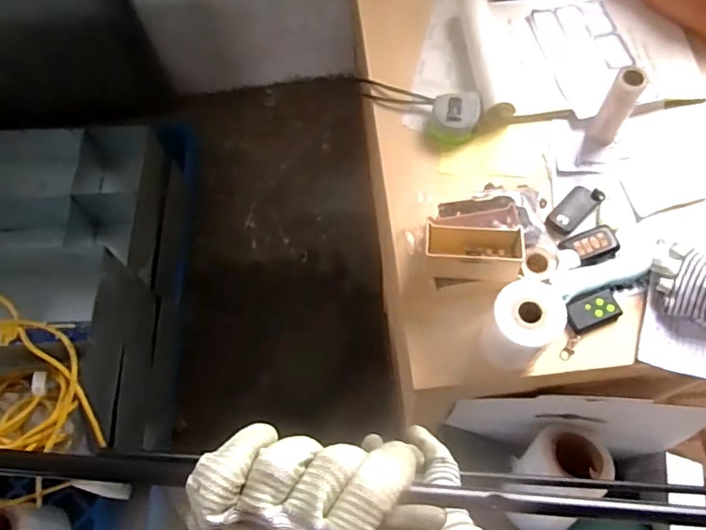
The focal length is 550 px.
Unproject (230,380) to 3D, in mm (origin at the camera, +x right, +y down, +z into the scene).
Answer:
(-310, 297, 1373)

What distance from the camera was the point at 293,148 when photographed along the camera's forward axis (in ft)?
5.548

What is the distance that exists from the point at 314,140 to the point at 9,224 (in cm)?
82.6

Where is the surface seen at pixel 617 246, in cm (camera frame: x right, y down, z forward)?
(32.6, -1.9, 67.9)

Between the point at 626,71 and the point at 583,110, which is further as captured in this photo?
the point at 583,110

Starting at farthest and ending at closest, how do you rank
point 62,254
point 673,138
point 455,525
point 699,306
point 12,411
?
point 62,254
point 12,411
point 673,138
point 699,306
point 455,525

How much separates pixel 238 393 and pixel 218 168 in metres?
0.673

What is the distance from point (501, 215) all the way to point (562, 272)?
0.330ft

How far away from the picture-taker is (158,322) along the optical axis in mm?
1196

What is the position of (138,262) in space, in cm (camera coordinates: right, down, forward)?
(-45.2, 0.1, 117.2)

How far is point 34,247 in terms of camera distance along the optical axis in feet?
3.712

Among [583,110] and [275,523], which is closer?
[275,523]

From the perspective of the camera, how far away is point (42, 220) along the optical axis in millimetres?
1344

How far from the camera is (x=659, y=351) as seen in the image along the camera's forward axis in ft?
2.064

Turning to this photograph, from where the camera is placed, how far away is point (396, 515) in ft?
0.753

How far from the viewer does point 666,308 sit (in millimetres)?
637

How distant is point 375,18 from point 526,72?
24.4 centimetres

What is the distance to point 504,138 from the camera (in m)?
0.762

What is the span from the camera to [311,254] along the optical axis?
5.110ft

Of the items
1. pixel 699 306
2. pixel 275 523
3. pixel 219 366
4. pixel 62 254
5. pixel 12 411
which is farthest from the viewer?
pixel 219 366

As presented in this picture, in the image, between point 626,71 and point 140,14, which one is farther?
point 140,14

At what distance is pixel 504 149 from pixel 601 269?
0.674 feet

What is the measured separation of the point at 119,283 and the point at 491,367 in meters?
0.701
